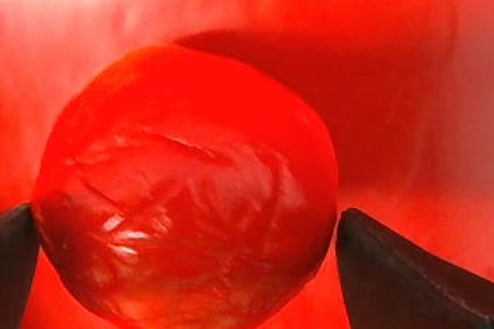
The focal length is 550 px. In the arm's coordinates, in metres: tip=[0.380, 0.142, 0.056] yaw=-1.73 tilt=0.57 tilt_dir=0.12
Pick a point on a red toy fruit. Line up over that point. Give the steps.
Red toy fruit: pixel (185, 189)
Spot straight below the gripper: (183, 220)
Offset right in the image ≈ 0.006 m
Offset up in the image ≈ 0.020 m
Image right, in the arm's axes = (cos(yaw), sin(yaw)) = (cos(-1.73), sin(-1.73)) = (-0.159, -0.987)
Image up, in the arm's axes = (-sin(yaw), cos(yaw)) = (0.987, -0.159)
Move = offset right * image right + offset up * image up = 0.006 * (-0.159, -0.987) + 0.020 * (0.987, -0.159) = (0.019, -0.009) m
New position = tip + move = (0.380, 0.142) + (0.019, -0.009) = (0.399, 0.133) m
Distance to move = sqrt(0.019^2 + (-0.009)^2) = 0.021 m
Lined up to begin with (within 0.02 m)? 0.021 >= 0.02, so no
